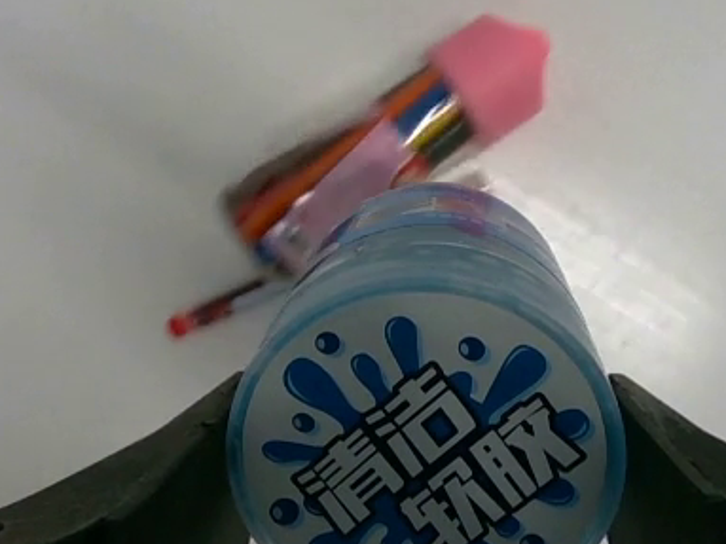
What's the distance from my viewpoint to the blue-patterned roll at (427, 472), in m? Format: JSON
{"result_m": 0.111}
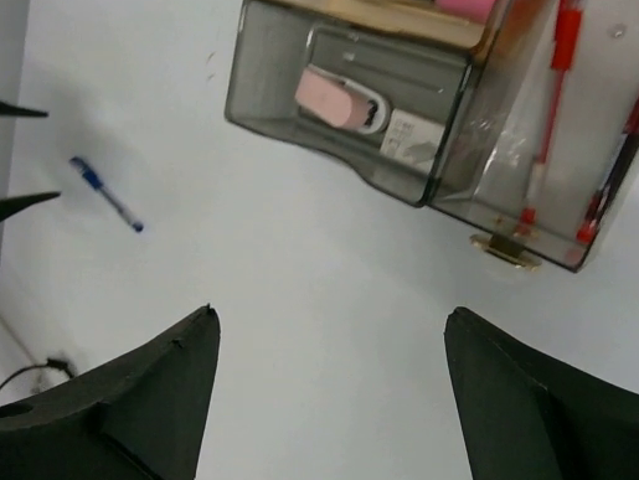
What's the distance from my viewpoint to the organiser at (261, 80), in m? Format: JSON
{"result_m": 0.338}
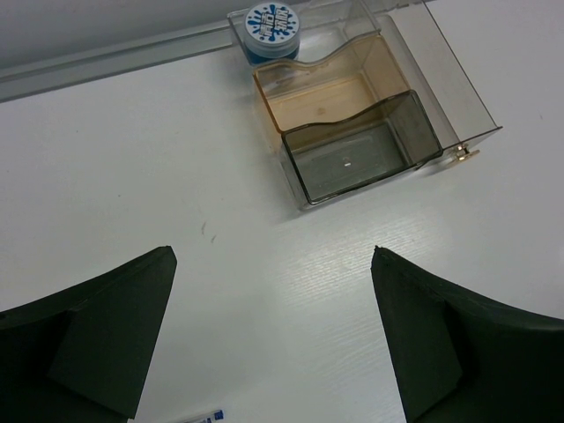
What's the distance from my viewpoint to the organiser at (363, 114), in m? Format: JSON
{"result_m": 0.383}
